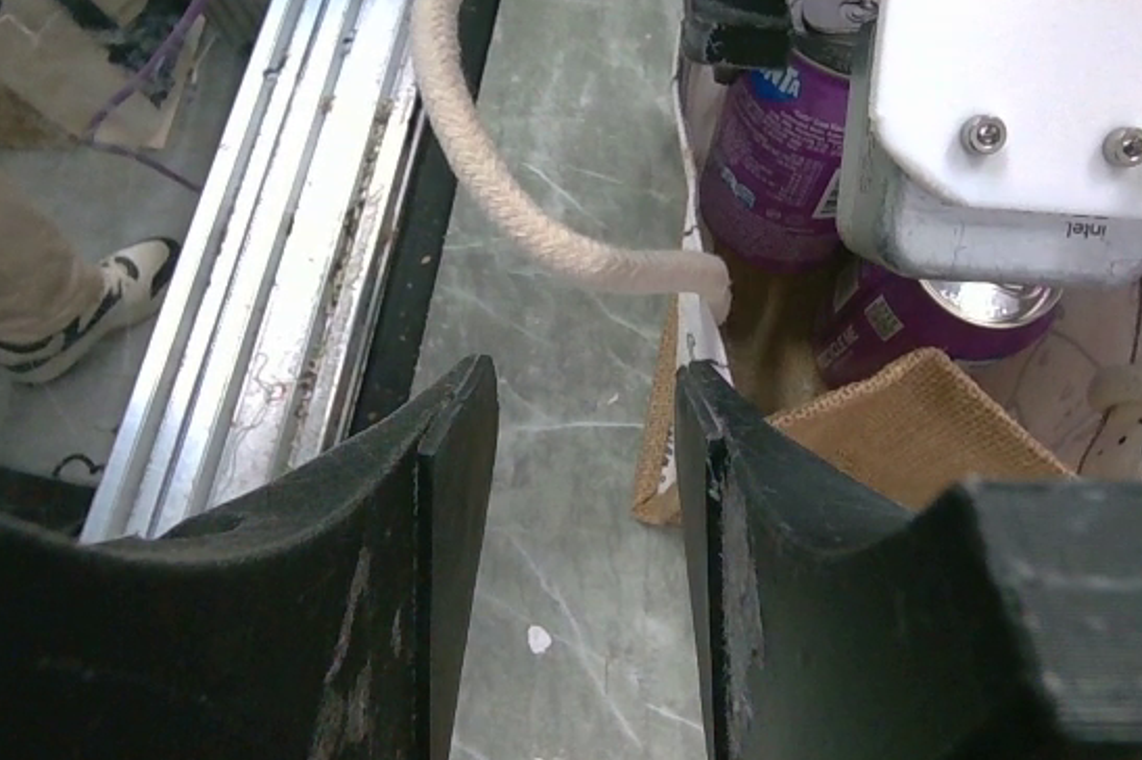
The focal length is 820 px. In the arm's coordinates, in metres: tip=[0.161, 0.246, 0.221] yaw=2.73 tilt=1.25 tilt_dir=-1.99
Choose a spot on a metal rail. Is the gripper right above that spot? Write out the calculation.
Metal rail: at (289, 199)
Going straight down, the gripper lands at: (597, 494)
Offset right in the image ≈ -0.151 m
Offset up in the image ≈ 0.136 m
Image right, in the arm's axes = (cos(yaw), sin(yaw)) = (cos(2.73), sin(2.73)) = (-0.916, 0.400)
Image up, in the arm's axes = (-sin(yaw), cos(yaw)) = (-0.400, -0.916)
Move = offset right × image right + offset up × image up = -0.151 × (-0.916, 0.400) + 0.136 × (-0.400, -0.916) = (0.084, -0.185) m
New position = tip + move = (0.161, 0.246) + (0.084, -0.185) = (0.245, 0.061) m
Length of the move = √(0.084² + (-0.185)²) = 0.203 m
Lined up (within 0.02 m)? 0.203 ≥ 0.02, so no
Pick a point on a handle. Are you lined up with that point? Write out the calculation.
Handle: at (447, 95)
Going straight down, the gripper lands at: (597, 494)
Offset right in the image ≈ -0.033 m
Offset up in the image ≈ 0.058 m
Image right, in the arm's axes = (cos(yaw), sin(yaw)) = (cos(2.73), sin(2.73)) = (-0.916, 0.400)
Image up, in the arm's axes = (-sin(yaw), cos(yaw)) = (-0.400, -0.916)
Move = offset right × image right + offset up × image up = -0.033 × (-0.916, 0.400) + 0.058 × (-0.400, -0.916) = (0.007, -0.066) m
New position = tip + move = (0.161, 0.246) + (0.007, -0.066) = (0.168, 0.180) m
Length of the move = √(0.007² + (-0.066)²) = 0.066 m
Lined up (within 0.02 m)? 0.066 ≥ 0.02, so no
